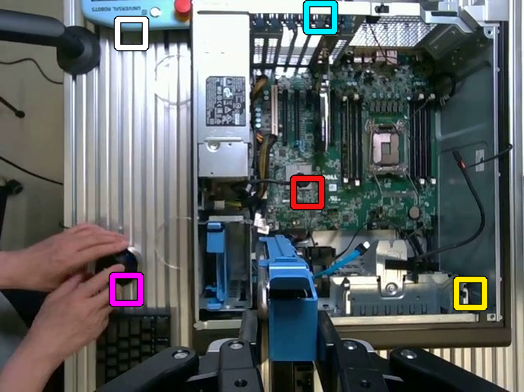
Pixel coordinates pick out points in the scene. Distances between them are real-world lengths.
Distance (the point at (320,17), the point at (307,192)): 27 centimetres.
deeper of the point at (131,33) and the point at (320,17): The point at (131,33).
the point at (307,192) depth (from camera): 56 centimetres.
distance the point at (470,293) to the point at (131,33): 71 centimetres.
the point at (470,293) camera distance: 47 centimetres.
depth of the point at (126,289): 57 centimetres.
